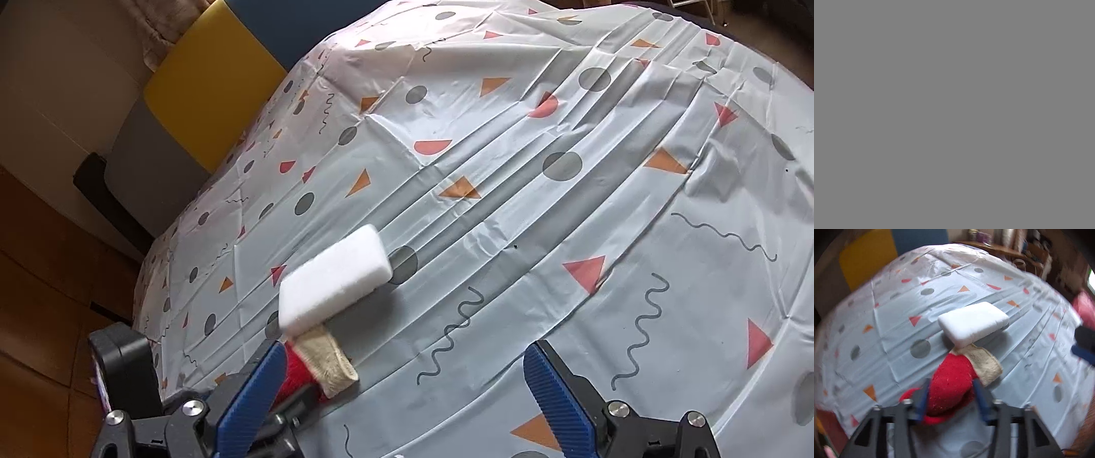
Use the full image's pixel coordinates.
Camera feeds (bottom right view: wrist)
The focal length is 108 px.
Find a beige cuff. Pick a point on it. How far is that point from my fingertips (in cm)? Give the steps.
Where the fingertips would meet: at (951, 380), depth ≈ 13.1 cm
Beige cuff: at (987, 364), depth ≈ 11.9 cm
Ahead = object depth - fingertip depth = 11.9 - 13.1 = -1.2 cm
Right of the fingertips ≈ 4.1 cm
Down from the fingertips ≈ -2.0 cm
Total distance = √(ahead² + right² + down²) = √((-1.2)² + 4.1² + (-2.0)²) = 4.7 cm
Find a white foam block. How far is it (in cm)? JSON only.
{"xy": [973, 323], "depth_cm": 13.3}
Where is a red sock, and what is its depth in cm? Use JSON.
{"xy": [953, 384], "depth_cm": 10.1}
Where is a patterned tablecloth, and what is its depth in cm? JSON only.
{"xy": [893, 338], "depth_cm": 15.8}
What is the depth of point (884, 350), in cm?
14.8
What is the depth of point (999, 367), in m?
0.120
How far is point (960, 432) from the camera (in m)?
0.100
